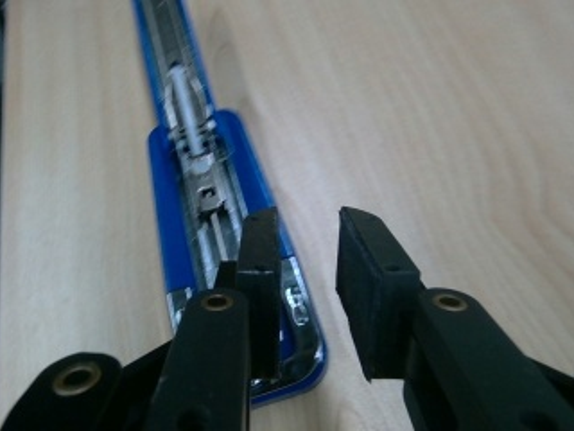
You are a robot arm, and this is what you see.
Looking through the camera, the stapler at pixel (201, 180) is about 15.5 cm away.
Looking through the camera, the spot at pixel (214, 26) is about 23.1 cm away.
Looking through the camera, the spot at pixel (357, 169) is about 19.2 cm away.
